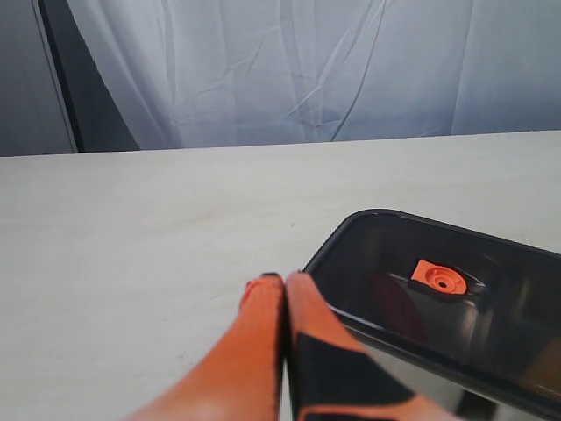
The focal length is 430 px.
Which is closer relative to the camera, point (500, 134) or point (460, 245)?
point (460, 245)

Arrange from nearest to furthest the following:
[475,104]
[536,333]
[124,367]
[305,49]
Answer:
[536,333], [124,367], [305,49], [475,104]

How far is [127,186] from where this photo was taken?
0.583 metres

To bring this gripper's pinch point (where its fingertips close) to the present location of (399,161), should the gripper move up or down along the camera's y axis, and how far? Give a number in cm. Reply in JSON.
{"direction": "up", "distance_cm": 7.5}

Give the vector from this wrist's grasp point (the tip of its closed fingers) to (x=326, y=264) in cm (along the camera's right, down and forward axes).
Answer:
(3.5, 2.5, 21.2)

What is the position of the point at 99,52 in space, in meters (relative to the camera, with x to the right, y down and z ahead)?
(-0.300, -0.232, 0.728)

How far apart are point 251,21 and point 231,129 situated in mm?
185

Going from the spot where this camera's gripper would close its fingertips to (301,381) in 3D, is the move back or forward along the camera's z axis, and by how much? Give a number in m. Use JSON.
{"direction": "back", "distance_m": 0.049}

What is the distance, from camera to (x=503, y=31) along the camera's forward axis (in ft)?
2.403

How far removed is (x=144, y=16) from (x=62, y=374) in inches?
21.63

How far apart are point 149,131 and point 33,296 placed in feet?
1.483

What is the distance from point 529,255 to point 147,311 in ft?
1.049

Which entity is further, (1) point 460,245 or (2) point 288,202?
(2) point 288,202

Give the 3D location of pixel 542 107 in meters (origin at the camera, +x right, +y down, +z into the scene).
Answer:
(0.488, -0.155, 0.807)

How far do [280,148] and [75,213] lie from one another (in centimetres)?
31.2

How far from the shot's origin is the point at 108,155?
667 millimetres

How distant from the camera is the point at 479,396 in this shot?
0.814ft

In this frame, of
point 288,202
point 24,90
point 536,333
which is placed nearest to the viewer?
point 536,333

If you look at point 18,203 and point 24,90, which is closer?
point 18,203

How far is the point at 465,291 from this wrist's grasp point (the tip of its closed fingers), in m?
0.228

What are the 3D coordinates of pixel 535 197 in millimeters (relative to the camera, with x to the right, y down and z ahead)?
(324, 9, 552)

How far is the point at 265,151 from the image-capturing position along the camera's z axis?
2.223ft

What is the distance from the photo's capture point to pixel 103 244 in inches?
18.55

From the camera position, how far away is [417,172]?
61.4 centimetres

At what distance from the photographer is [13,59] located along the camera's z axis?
930mm

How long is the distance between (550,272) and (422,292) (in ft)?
0.335

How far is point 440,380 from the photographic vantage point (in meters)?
0.259
